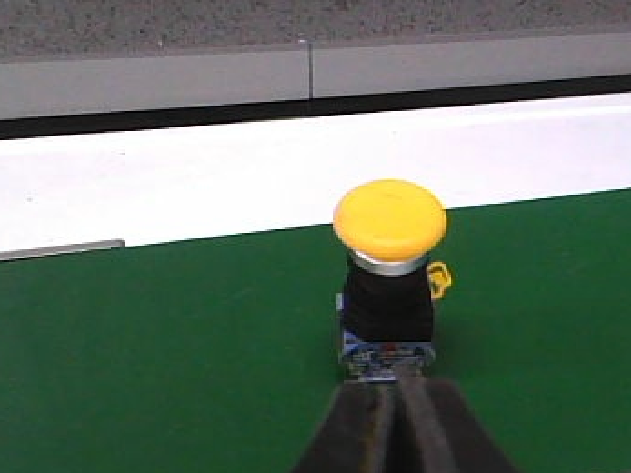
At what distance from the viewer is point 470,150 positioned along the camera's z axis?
55.5 centimetres

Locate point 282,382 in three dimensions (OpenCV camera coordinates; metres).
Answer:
(-0.012, 0.055, 0.339)

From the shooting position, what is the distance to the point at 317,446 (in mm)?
100

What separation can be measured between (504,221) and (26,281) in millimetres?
208

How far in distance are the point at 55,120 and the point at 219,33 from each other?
12.8cm

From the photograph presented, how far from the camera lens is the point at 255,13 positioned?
52.8cm

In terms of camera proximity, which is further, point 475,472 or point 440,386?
point 440,386

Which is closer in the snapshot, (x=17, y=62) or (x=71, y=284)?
(x=71, y=284)

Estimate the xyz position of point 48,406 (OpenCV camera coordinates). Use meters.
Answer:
(-0.097, 0.062, 0.335)

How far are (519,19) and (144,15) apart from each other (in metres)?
0.225

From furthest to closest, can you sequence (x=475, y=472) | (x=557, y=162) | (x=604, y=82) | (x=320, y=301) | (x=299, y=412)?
(x=604, y=82)
(x=557, y=162)
(x=320, y=301)
(x=299, y=412)
(x=475, y=472)

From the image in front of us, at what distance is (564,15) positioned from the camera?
54.7cm

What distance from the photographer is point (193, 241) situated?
0.397m

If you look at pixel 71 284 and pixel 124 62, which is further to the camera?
pixel 124 62

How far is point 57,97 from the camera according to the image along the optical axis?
566 mm

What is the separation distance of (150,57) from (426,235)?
30.7 cm

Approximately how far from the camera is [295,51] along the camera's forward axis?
21.98 inches

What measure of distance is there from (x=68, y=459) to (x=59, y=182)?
10.00 inches

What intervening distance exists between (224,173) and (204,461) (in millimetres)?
256

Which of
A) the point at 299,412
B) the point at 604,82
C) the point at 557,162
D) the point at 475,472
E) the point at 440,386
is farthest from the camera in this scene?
the point at 604,82

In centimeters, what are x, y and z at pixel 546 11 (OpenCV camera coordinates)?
(14.3, -13.9, 54.4)

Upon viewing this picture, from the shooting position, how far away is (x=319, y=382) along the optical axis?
1.109 ft

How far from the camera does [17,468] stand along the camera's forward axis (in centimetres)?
31.7
